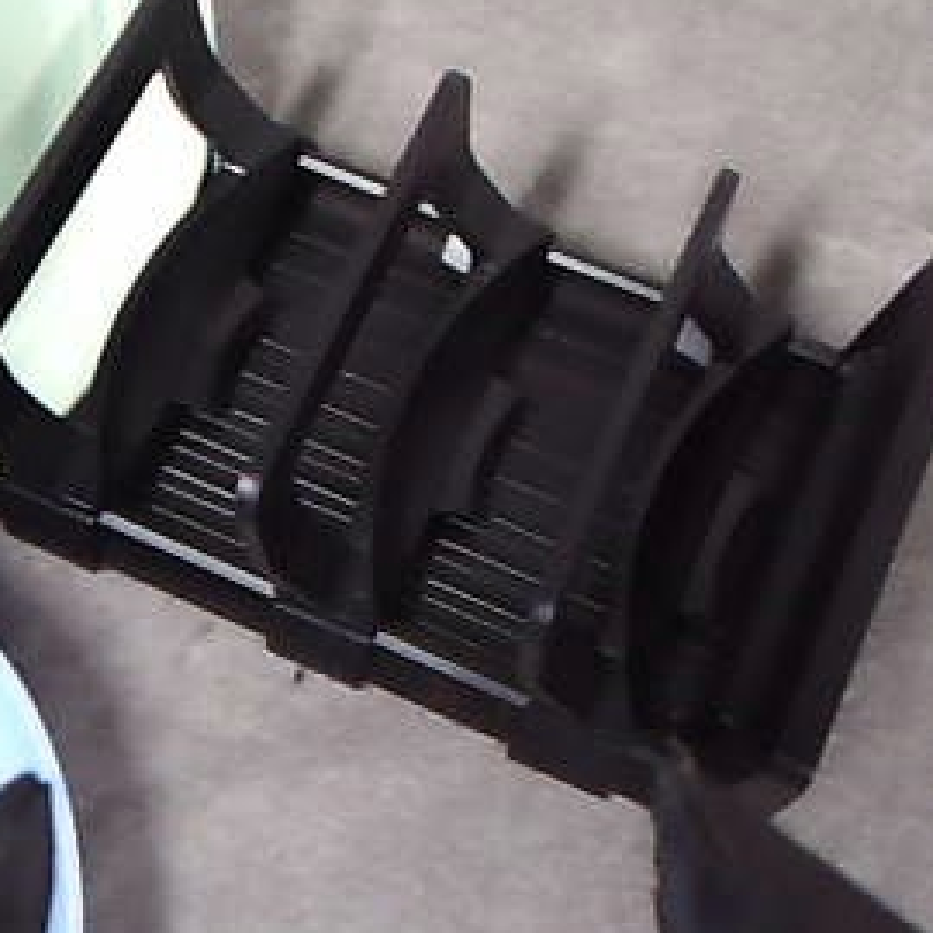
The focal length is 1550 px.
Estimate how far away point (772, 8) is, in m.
0.415
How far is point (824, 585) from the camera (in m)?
0.286
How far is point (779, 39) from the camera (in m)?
0.411
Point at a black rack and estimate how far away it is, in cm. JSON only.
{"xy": [482, 506], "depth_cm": 35.4}
